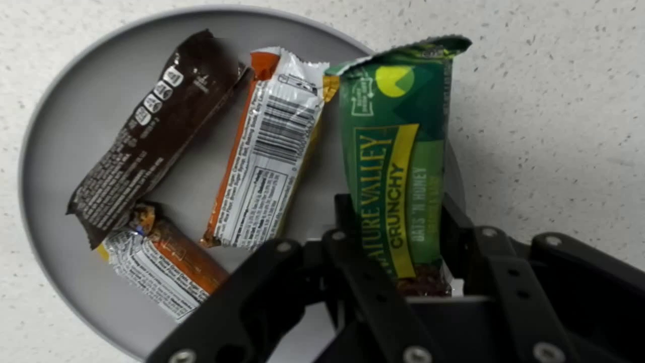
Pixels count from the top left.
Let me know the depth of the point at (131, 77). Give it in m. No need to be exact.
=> Around 0.20 m.
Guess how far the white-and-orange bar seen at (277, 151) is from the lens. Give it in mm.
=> 190 mm from the camera.
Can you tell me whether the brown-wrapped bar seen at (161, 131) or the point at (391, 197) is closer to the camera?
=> The closer one is the point at (391, 197).
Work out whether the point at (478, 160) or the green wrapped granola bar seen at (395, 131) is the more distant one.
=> the point at (478, 160)
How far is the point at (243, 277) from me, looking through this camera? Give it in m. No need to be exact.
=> The point at (243, 277) sits about 0.11 m away.
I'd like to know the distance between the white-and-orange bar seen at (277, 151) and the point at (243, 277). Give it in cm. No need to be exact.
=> 9 cm or so.
